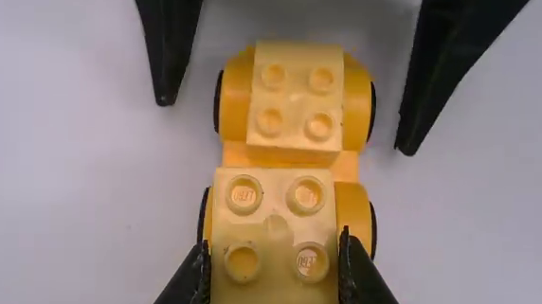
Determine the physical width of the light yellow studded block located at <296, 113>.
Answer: The light yellow studded block located at <296, 113>: about 31 mm.
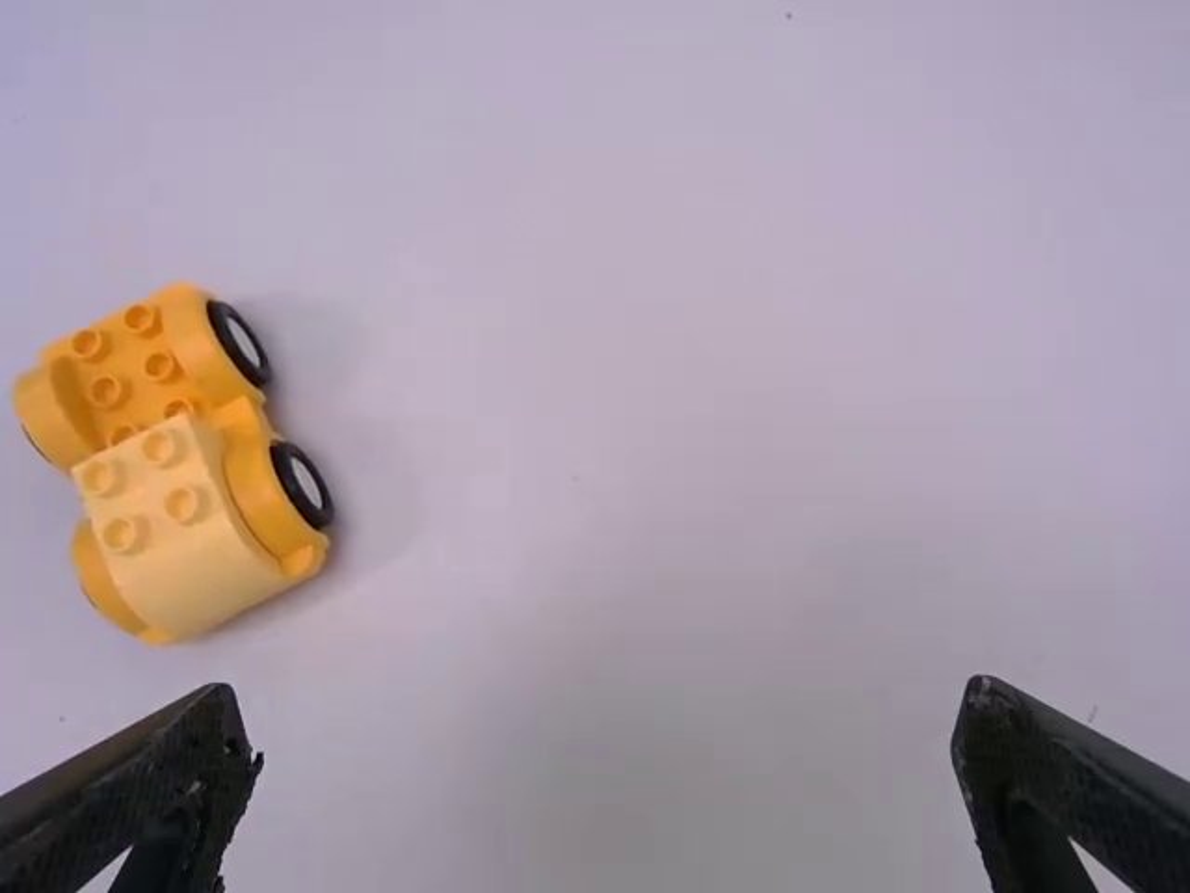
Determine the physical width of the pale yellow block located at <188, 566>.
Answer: The pale yellow block located at <188, 566>: about 33 mm.
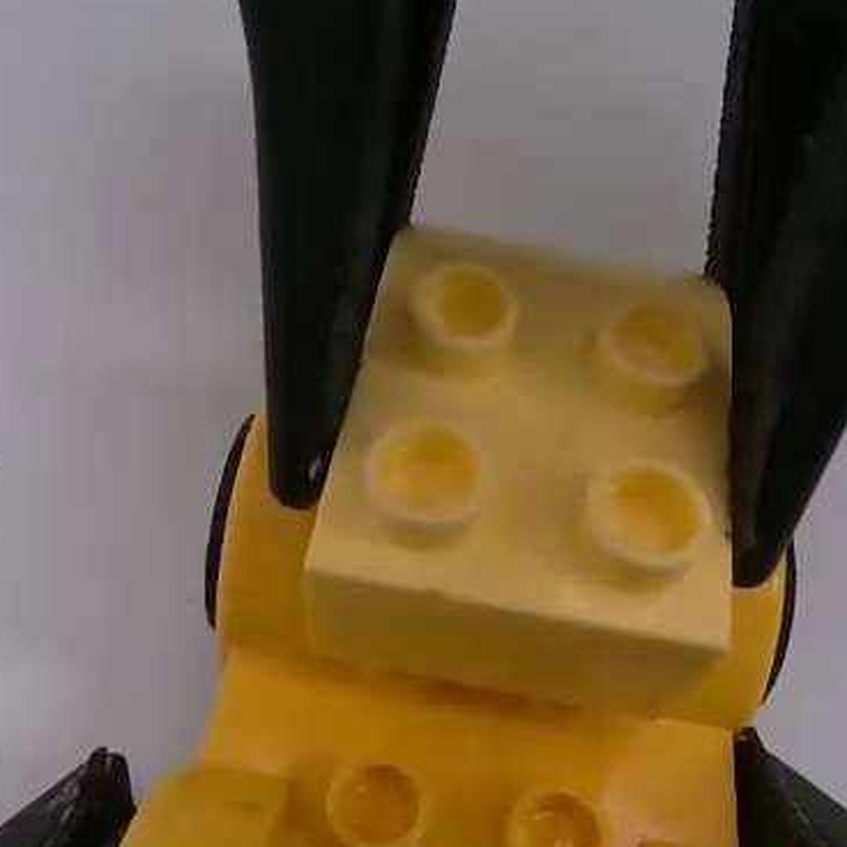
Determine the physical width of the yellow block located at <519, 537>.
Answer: The yellow block located at <519, 537>: about 33 mm.
